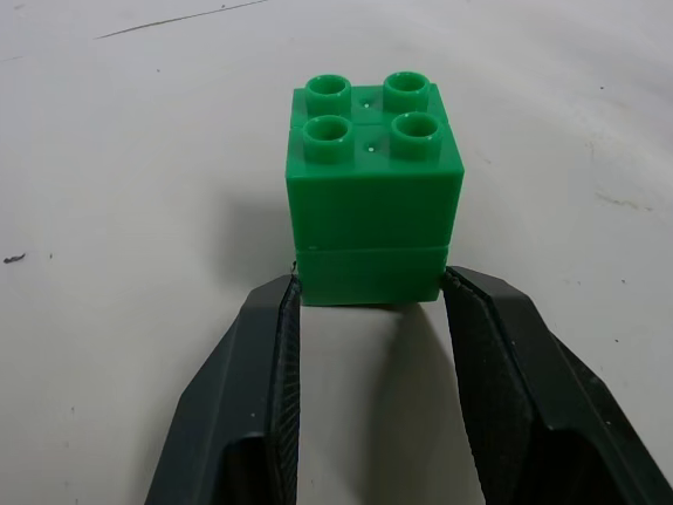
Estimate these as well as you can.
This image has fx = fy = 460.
please estimate depth for the surface at column 164, row 335
about 4 inches
dist the surface at column 460, row 172 to the surface at column 311, row 162?
about 1 inch
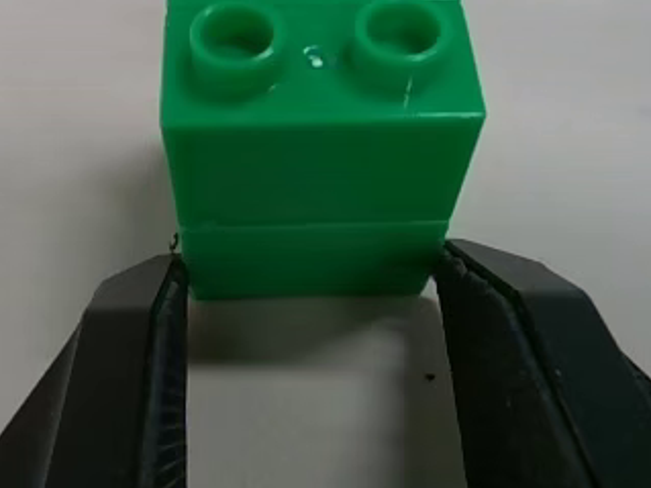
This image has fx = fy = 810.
please estimate depth for the surface at column 131, row 244
about 4 inches
dist the surface at column 72, row 235 to the surface at column 103, row 315?
about 1 inch
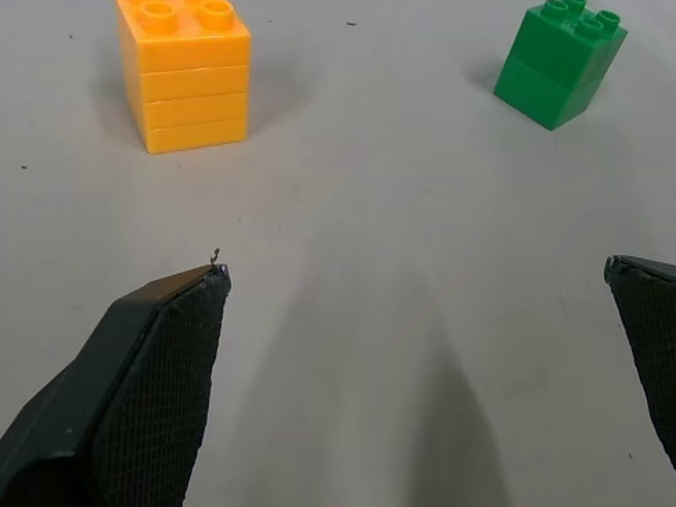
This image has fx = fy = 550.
please estimate depth for the surface at column 230, row 234
about 6 inches
dist the surface at column 313, row 71 to the surface at column 351, row 218?
about 4 inches
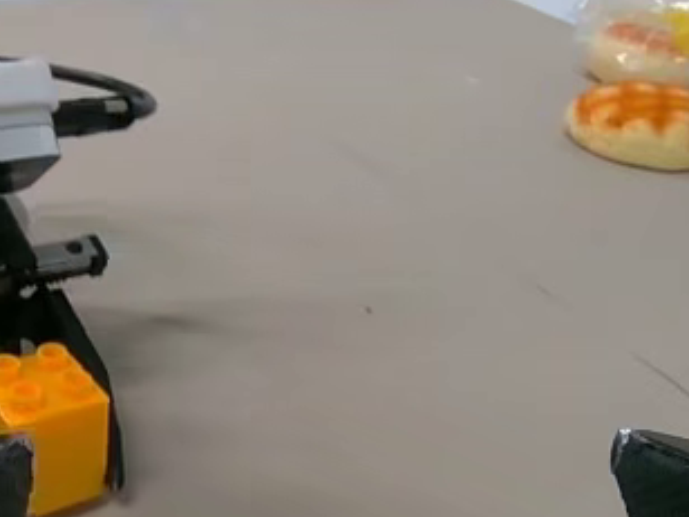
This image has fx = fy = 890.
please estimate depth for the surface at column 258, row 359
about 13 inches
dist the surface at column 157, row 403 to the surface at column 448, row 220?
about 8 inches
